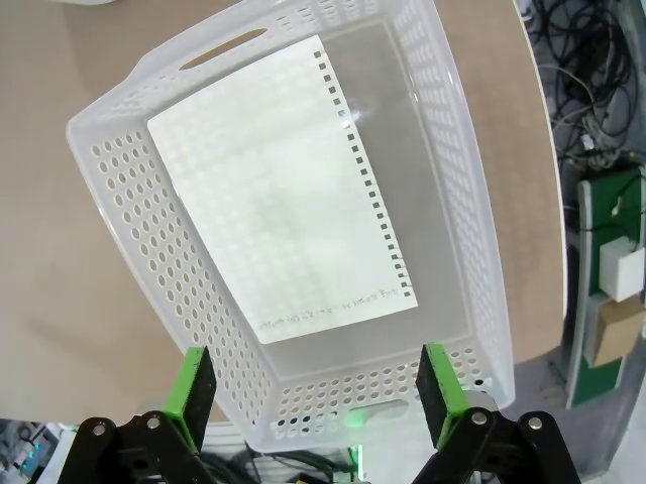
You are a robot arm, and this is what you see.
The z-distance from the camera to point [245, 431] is 26.7 cm.
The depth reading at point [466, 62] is 20.8 cm.
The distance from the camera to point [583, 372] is 118.1 cm.
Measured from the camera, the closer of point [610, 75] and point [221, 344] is point [221, 344].
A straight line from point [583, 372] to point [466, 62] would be 151.3 cm long.
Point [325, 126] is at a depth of 23.5 cm.
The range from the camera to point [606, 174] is 91.0 cm.
